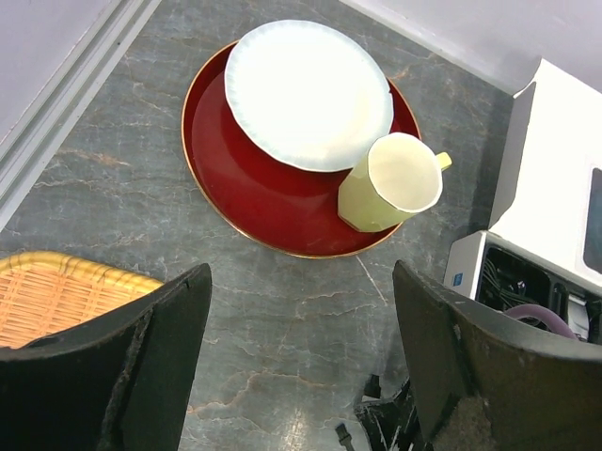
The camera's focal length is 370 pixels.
Query: If this photo were cut into a left photo and a right photo, which one, right or left, would the yellow mug mostly be missing from?
Result: left
Query: Suppose the yellow mug stays put and the gripper edges left from the camera's view. Does the gap between them shrink?
Result: no
